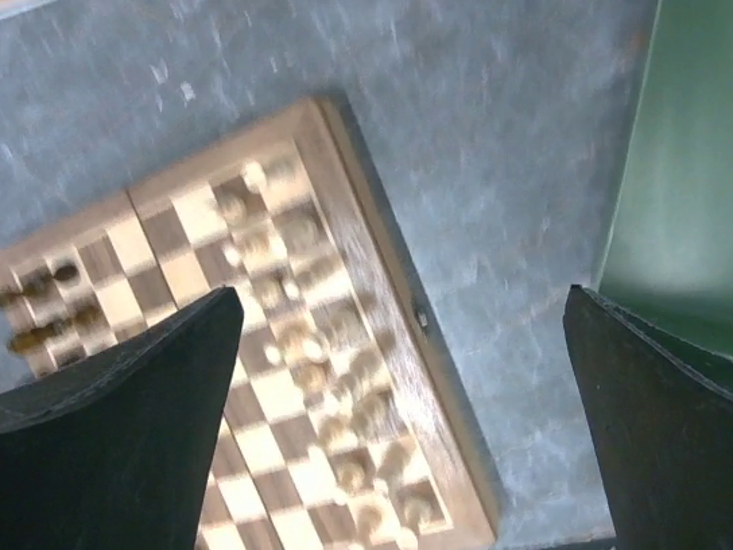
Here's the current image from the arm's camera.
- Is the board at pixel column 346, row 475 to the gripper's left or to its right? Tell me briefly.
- Confirmed: left.
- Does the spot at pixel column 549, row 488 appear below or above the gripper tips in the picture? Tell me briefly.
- In the picture, the spot at pixel column 549, row 488 is below the gripper tips.
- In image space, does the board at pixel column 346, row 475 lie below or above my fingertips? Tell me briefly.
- The board at pixel column 346, row 475 appears below the fingertips in the photo.
